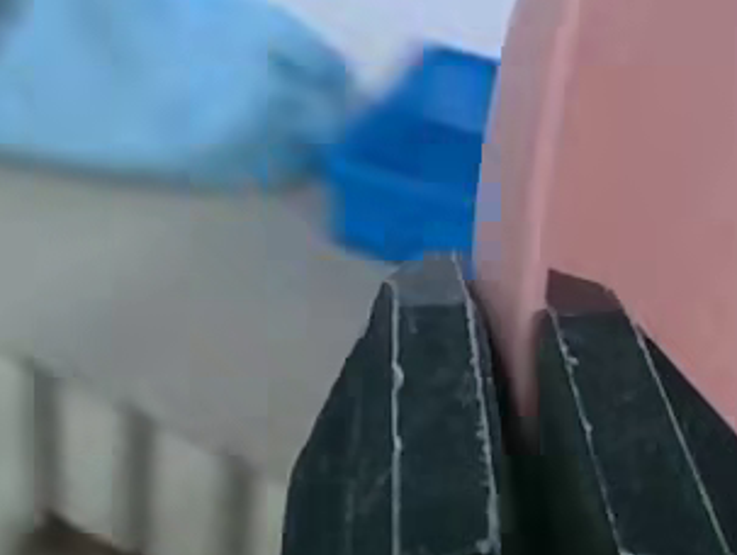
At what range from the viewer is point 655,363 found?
7.2 cm

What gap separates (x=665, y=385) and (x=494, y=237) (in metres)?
0.020

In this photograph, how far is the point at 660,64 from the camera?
0.120 m

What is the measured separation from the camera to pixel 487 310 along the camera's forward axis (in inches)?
3.23

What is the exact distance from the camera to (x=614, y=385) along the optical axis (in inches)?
2.78

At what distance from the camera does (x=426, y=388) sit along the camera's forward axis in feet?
0.231

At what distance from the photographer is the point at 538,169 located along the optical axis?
79 millimetres

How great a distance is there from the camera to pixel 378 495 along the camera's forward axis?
0.063 meters

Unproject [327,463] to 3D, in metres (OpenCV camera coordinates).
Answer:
(-0.003, 0.013, 0.069)

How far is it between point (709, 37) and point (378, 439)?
89mm

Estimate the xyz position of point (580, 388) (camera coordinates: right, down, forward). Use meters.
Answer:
(0.015, 0.008, 0.070)

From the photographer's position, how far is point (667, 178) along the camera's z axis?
122 millimetres

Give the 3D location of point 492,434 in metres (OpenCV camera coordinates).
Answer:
(0.009, 0.011, 0.067)

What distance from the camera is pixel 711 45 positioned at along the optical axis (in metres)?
0.129

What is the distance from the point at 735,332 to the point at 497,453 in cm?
7.9
